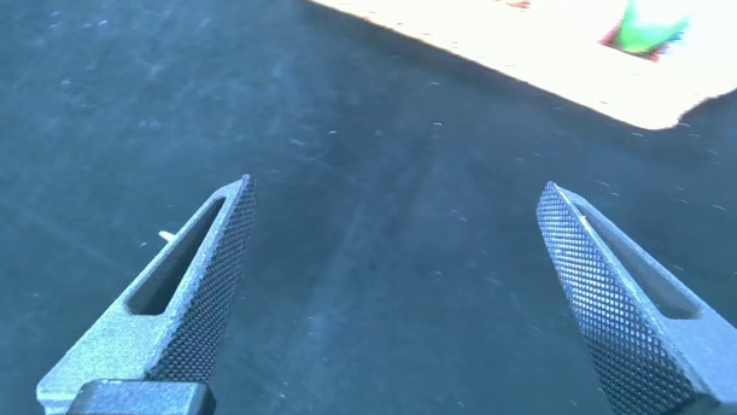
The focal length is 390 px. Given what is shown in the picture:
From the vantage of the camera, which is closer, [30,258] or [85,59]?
[30,258]

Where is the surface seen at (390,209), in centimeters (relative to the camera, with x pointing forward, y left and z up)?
(34.0, -1.9, -0.2)

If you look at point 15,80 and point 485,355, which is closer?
point 485,355

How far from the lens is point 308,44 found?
0.38 meters

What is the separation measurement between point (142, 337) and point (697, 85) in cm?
38.4

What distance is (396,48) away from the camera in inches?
14.86

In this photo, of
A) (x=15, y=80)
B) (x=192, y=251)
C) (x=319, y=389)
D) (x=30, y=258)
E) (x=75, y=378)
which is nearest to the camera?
(x=75, y=378)

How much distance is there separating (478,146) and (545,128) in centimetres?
6.5

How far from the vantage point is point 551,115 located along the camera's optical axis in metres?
0.36

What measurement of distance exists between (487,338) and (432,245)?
86 mm

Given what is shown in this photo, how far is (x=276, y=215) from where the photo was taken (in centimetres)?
34.0

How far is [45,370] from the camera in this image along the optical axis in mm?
312

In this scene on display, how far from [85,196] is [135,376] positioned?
0.35m

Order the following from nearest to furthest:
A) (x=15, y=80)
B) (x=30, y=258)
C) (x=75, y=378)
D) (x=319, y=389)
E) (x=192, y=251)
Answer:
(x=75, y=378) → (x=192, y=251) → (x=319, y=389) → (x=30, y=258) → (x=15, y=80)

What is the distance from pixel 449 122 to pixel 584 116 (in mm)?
124

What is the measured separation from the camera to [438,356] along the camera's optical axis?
0.31 m

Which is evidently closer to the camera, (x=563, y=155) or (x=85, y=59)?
(x=563, y=155)

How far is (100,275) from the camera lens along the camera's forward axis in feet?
1.07

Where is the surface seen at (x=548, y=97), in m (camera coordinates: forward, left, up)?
(0.363, -0.167, 0.102)

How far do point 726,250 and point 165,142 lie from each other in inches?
19.35

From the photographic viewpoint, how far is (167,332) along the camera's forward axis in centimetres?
7.8

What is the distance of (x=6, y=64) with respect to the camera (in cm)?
38.2

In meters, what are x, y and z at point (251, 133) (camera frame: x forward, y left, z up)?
(0.358, 0.107, 0.068)
